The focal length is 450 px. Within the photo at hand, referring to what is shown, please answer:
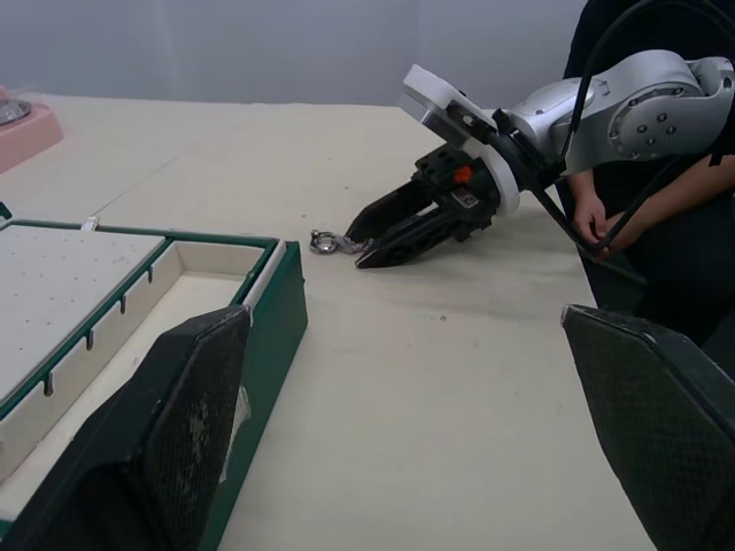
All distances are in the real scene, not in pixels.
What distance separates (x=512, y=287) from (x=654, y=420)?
23.2cm

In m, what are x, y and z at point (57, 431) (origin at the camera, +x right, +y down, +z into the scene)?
(-0.130, 0.066, 0.188)

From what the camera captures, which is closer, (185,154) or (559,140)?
(559,140)

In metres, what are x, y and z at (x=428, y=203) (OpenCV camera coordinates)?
(0.044, -0.051, 0.329)

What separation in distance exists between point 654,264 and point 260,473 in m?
0.903

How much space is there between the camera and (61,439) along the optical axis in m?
0.186

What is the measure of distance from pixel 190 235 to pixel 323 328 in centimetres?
9.1

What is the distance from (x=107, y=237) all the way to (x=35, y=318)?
2.68 inches

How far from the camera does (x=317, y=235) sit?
33.6 cm

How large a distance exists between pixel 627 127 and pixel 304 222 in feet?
0.756

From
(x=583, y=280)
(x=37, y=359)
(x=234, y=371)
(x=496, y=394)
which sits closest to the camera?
(x=234, y=371)

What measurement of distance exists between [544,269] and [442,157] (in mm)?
104

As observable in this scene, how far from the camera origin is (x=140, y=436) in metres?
0.057

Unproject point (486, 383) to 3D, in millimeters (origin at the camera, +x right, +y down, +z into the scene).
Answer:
(61, 57, 235)

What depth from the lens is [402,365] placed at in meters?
0.243

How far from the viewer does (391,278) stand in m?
0.302

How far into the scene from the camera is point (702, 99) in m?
0.255

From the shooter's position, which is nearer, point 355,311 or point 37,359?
point 37,359

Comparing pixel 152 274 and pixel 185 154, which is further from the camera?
pixel 185 154

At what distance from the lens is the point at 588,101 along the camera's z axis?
0.908 ft

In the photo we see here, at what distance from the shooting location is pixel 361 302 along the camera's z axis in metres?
0.283

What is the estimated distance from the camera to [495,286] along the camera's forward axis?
29.7 cm

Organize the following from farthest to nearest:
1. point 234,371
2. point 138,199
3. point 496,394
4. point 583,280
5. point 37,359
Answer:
1. point 138,199
2. point 583,280
3. point 496,394
4. point 37,359
5. point 234,371
